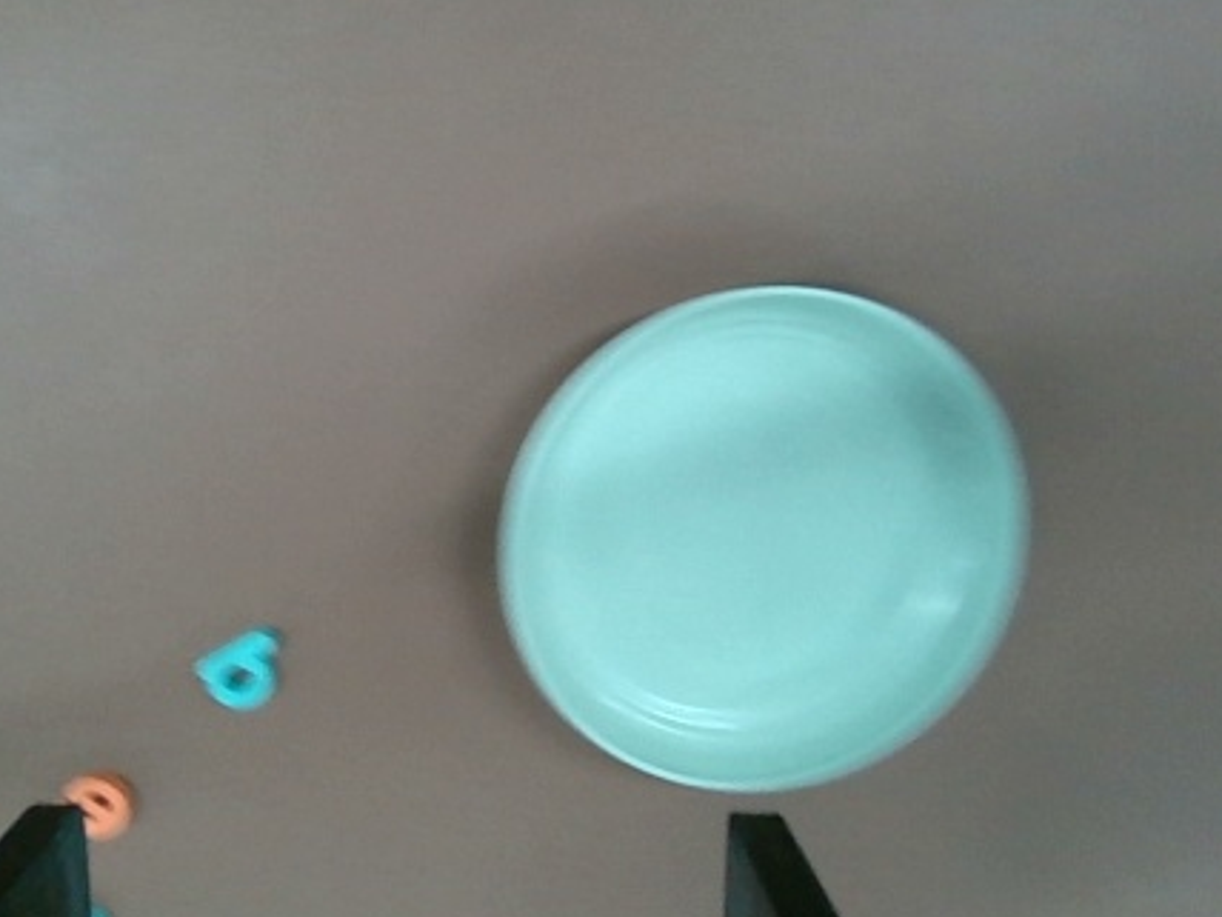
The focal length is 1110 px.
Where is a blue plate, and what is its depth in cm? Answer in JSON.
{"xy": [763, 515], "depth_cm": 43.3}
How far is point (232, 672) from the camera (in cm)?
43.9
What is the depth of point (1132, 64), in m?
0.41
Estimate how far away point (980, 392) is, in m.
0.41
